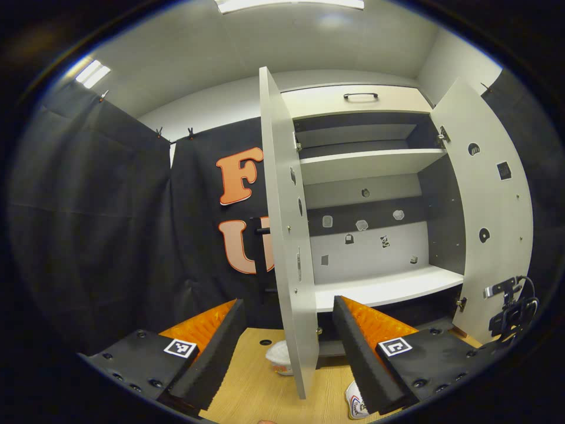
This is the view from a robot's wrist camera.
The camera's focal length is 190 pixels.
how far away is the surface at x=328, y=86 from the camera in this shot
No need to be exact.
about 50 cm
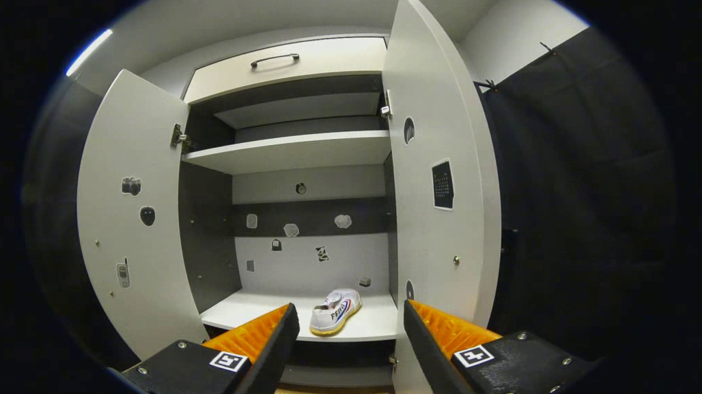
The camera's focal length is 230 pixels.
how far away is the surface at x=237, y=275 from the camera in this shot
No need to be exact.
about 63 cm
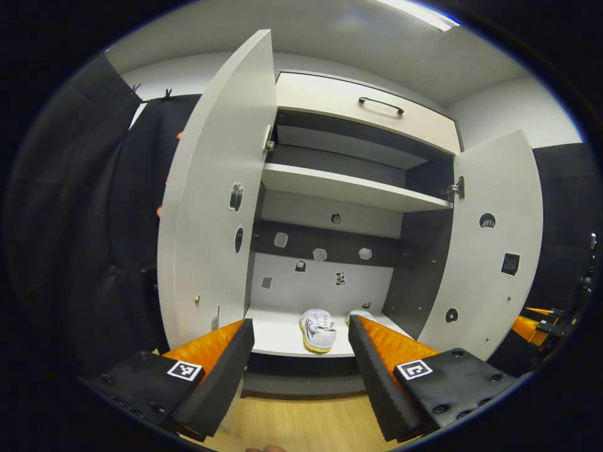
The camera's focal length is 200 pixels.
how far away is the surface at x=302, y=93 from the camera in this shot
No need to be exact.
about 37 cm
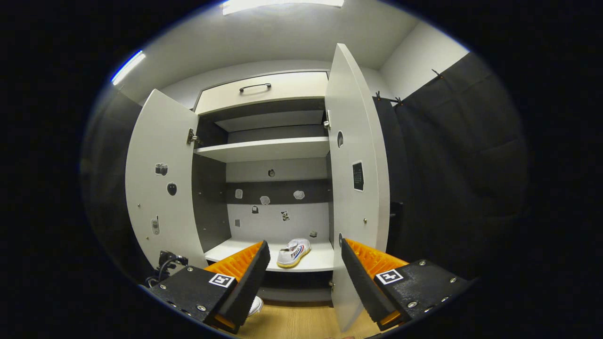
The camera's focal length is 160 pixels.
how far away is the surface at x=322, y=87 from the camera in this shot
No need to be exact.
about 44 cm
